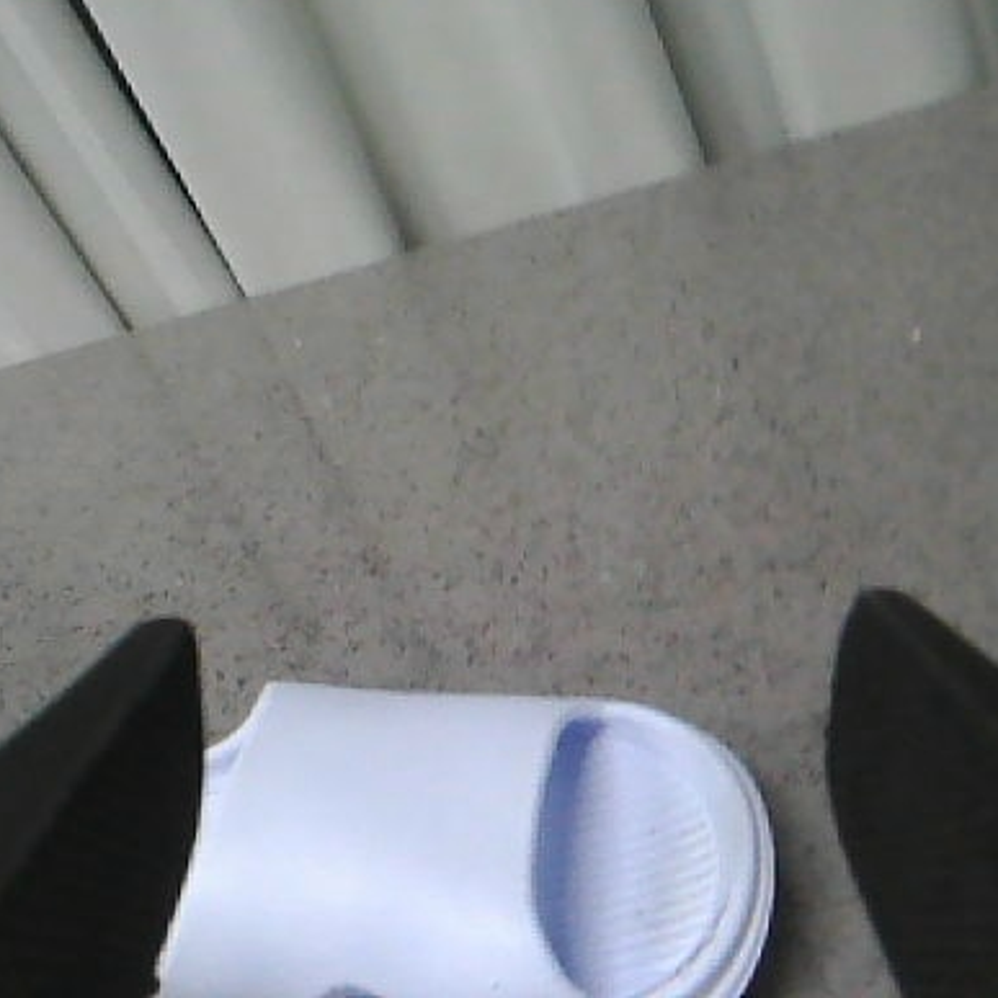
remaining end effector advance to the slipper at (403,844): 5.1 inches.
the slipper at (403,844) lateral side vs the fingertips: Left.
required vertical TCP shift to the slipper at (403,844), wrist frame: Down by 5.2 inches.
